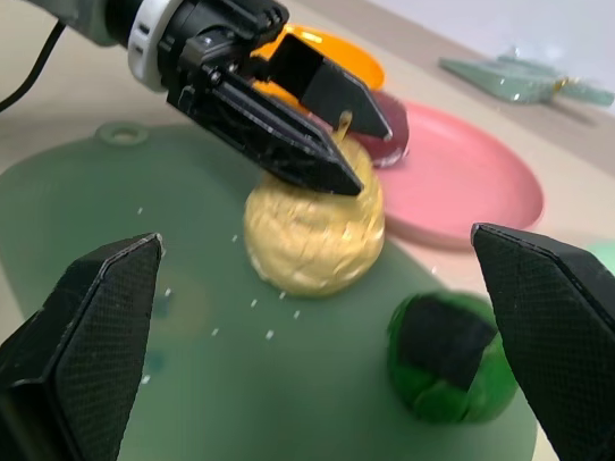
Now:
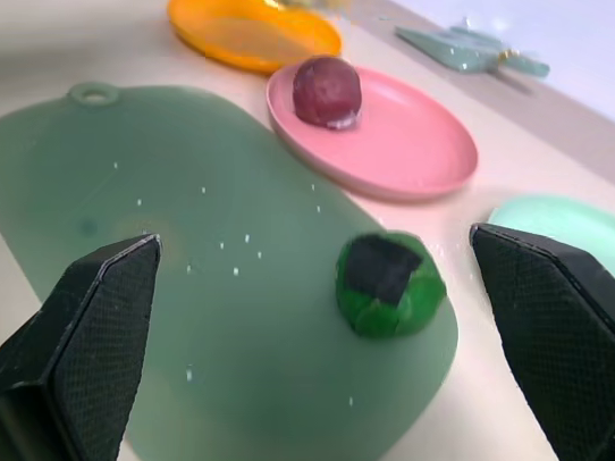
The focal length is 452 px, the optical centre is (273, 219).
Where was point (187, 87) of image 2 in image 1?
hidden
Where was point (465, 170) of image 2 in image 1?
[530, 213]
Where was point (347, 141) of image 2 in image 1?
[394, 181]
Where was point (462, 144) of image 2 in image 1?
[523, 183]
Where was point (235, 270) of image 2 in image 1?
[267, 333]
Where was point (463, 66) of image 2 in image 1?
[515, 97]
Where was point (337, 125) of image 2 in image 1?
[382, 163]
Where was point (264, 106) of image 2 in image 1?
hidden
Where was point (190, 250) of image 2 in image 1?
[217, 309]
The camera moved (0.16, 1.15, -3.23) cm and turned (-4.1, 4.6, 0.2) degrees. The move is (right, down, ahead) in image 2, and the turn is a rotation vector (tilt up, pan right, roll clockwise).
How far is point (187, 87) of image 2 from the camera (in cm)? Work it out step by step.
In image 1: hidden, so can't triangulate
Estimated depth ≈ 39.1 cm
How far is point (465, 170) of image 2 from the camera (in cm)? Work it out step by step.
In image 1: (530, 213)
Lens distortion: small
Corrected for the turn = (530, 213) rotated by (4.1, -4.6, -0.2) degrees = (485, 181)
Parallax in x = 485 − 465 = 20 px
Pixels from centre = 485 − 273 = 212 px
Depth = (focal length × move right − pixels from centre × move ahead) / parallax = (452 × 0.16 − 212 × (-3.23)) / 20 = (72.32 − (-684.76)) / 20 = 757.08 / 20 = 37.9 cm
